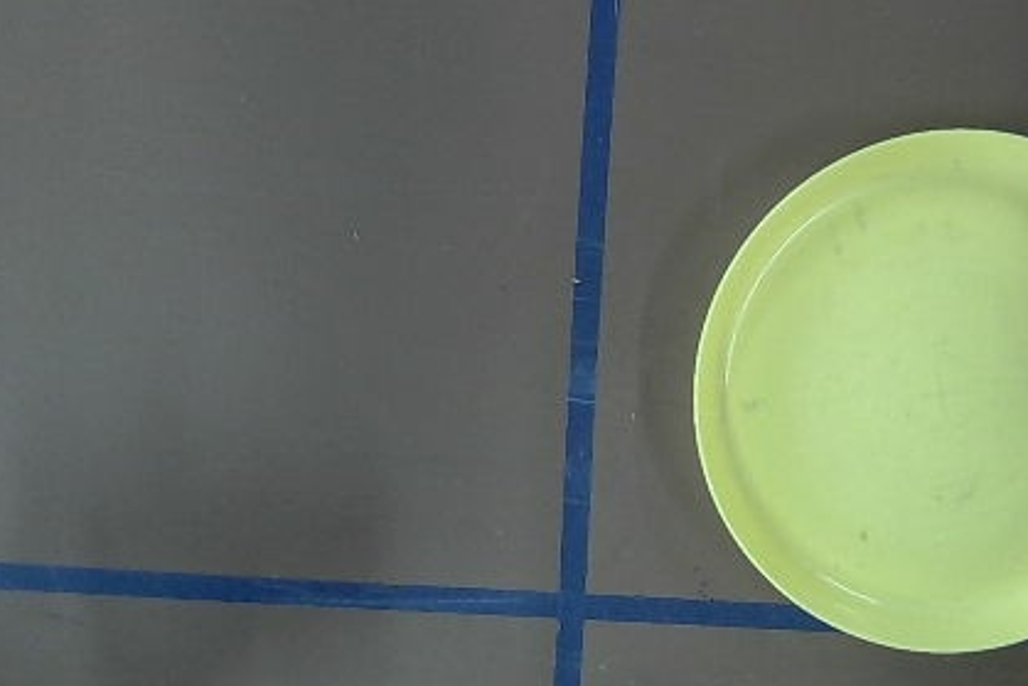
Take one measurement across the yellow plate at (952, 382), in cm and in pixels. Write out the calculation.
Real span ≈ 18.6 cm
Edge pixels: (952, 131), (952, 650)
Apparent span = 650 - 131 = 519 px
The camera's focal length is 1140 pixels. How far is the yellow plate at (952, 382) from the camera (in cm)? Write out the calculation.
Depth = focal length · real span / apparent span = 1140 · 18.6 / 519 = 40.9 cm
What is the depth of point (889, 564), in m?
0.423
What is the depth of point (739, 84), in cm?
40.4
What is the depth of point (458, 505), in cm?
41.9
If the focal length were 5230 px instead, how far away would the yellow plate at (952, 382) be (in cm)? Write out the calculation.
Depth = focal length · real span / apparent span = 5230 · 18.6 / 519 = 187.4 cm
